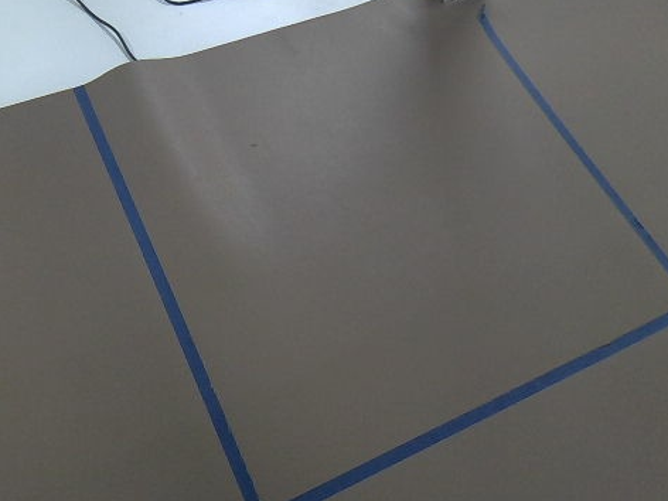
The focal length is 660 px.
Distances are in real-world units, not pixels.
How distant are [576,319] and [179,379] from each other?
1.048 ft

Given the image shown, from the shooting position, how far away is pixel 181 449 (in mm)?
453

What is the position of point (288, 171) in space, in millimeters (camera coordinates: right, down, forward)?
(-40, -68, 568)

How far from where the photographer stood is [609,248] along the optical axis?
0.58 m

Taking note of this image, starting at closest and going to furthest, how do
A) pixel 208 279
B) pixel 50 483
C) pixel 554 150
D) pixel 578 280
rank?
pixel 50 483, pixel 208 279, pixel 578 280, pixel 554 150

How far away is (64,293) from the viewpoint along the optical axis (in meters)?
0.49

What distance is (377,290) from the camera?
0.53 meters

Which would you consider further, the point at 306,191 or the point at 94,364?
the point at 306,191

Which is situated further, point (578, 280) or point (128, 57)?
point (128, 57)

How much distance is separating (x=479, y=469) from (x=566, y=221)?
0.23 meters

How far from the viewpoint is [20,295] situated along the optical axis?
0.48 meters

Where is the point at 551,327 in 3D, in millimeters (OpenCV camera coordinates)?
(173, 62, 538)

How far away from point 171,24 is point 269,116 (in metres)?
0.26

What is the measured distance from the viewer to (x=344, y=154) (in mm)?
584

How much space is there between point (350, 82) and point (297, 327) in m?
0.25

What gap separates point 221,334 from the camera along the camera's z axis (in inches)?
19.45

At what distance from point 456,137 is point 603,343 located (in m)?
0.22

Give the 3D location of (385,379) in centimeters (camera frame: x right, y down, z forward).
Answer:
(3.9, 9.8, 49.8)

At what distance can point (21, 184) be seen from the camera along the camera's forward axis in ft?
1.72

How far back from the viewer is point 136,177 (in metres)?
0.54

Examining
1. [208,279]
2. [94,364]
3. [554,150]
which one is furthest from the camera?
[554,150]

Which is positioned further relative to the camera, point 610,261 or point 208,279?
point 610,261

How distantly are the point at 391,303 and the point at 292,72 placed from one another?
9.54 inches
